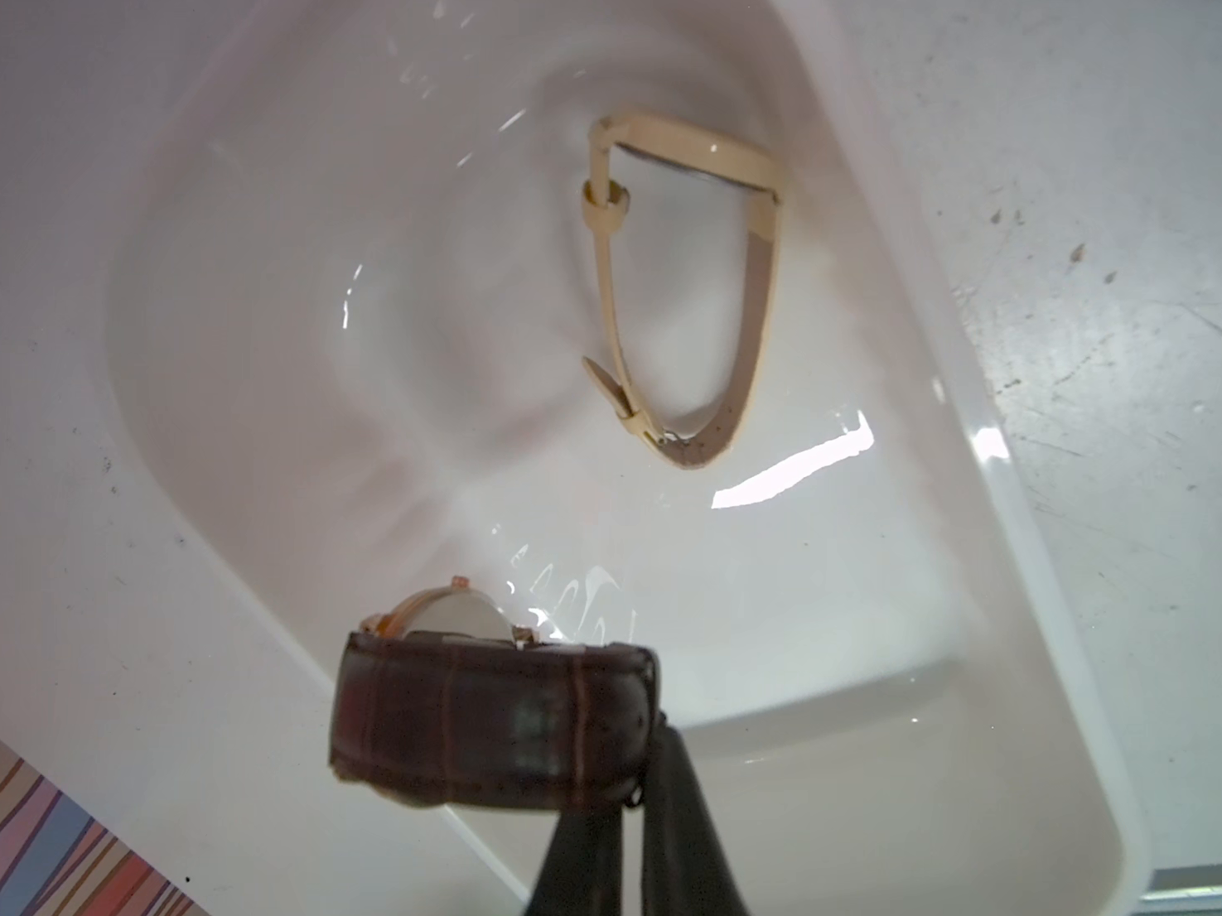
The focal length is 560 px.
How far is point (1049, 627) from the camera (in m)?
0.172
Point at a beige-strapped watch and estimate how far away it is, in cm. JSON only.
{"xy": [654, 136], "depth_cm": 10.6}
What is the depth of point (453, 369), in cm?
17.1
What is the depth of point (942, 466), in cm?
15.6
